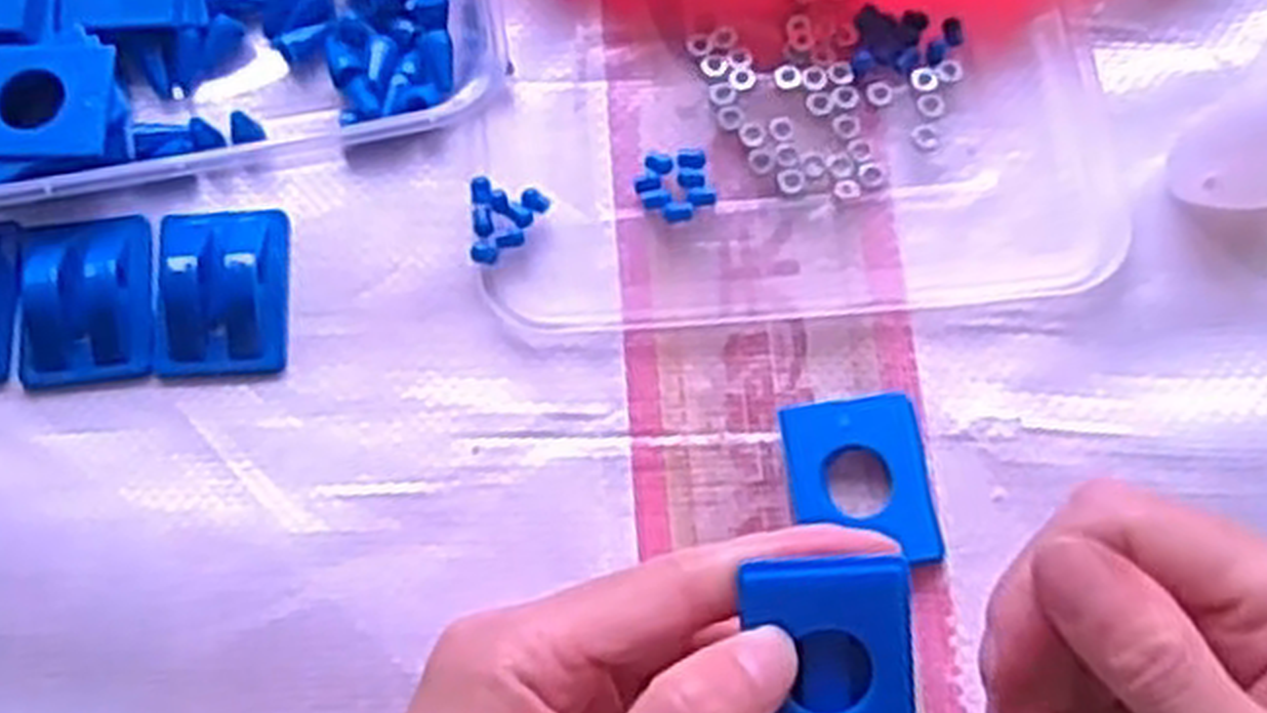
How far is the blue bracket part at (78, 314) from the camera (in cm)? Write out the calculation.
Edge pixels: (88, 220), (88, 386)
Physical size ≈ 4.3 cm
Apparent size = 386 - 220 = 166 px
Focal length ≈ 1370 px
Depth = focal length × physical size / apparent size = 1370 × 4.3 / 166 = 35.5 cm
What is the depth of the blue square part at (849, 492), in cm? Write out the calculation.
Edge pixels: (890, 392), (914, 567)
Physical size ≈ 4.3 cm
Apparent size = √((914 - 890)² + (567 - 392)²) = 177 px
Depth = focal length × physical size / apparent size = 1370 × 4.3 / 177 = 33.3 cm
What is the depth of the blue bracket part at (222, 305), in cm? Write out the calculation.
Edge pixels: (222, 212), (222, 378)
Physical size ≈ 4.3 cm
Apparent size = 378 - 212 = 166 px
Depth = focal length × physical size / apparent size = 1370 × 4.3 / 166 = 35.5 cm
